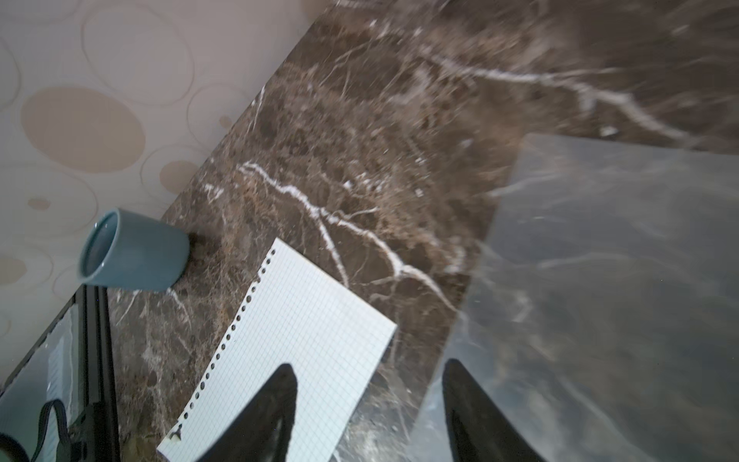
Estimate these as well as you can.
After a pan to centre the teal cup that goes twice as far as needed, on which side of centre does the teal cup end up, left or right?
right

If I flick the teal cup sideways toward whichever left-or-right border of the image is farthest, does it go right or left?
right

